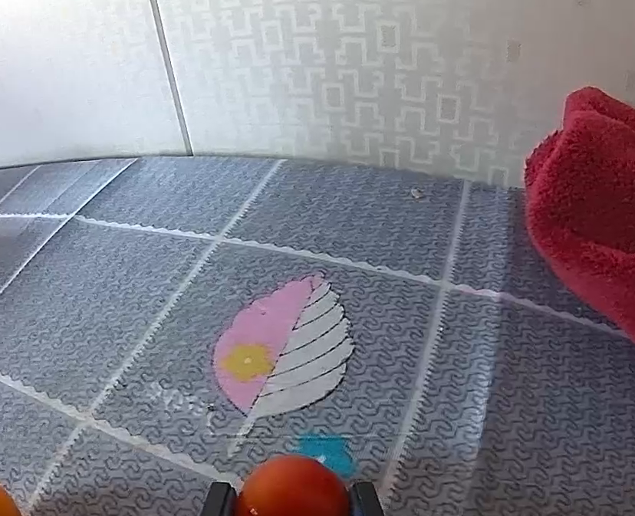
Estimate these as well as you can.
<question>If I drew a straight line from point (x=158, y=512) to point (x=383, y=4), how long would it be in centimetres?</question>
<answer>A straight line from point (x=158, y=512) to point (x=383, y=4) would be 23.9 centimetres long.</answer>
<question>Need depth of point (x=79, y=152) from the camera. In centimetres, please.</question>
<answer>From the lens, point (x=79, y=152) is about 33.3 centimetres away.</answer>
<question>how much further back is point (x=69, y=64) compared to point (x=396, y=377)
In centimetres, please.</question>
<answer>From the viewpoint, point (x=69, y=64) is farther than point (x=396, y=377) by approximately 13.1 centimetres.</answer>
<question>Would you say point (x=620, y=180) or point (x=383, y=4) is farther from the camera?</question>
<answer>Comparing point (x=383, y=4) and point (x=620, y=180), the more distant object is point (x=383, y=4).</answer>
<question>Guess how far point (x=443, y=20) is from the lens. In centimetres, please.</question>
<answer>The z-distance from the camera to point (x=443, y=20) is 20.9 centimetres.</answer>
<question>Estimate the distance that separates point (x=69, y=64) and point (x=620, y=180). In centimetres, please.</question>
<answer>Between point (x=69, y=64) and point (x=620, y=180), the distance is 32.8 centimetres.</answer>
